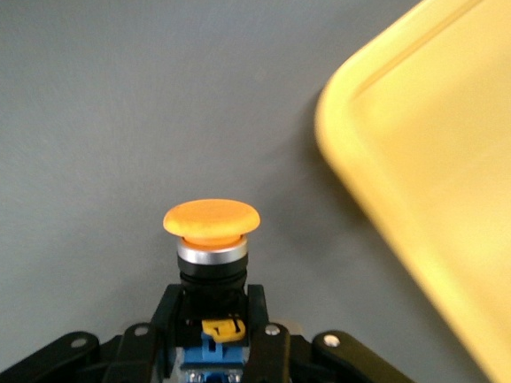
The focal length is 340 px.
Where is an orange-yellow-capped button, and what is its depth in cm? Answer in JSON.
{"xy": [212, 223], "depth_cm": 13.2}
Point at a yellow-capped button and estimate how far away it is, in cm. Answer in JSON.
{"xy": [228, 329], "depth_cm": 12.9}
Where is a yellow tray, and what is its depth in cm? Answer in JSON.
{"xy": [414, 114], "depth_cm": 21.1}
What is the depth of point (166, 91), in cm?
21.4
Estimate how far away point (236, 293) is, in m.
0.139
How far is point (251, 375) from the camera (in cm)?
8.8
